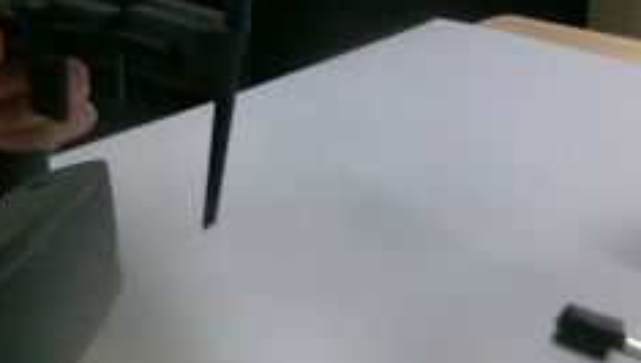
- how far away is point <538, 244> from the camera in this shot
In centimeters, please. Number only.
= 31.2
- Is the camera more than 50 cm away from point <538, 1>?
= Yes
- In the actual world, point <620, 50> is how far from point <249, 247>, in centimeters? Number only.
= 41.7
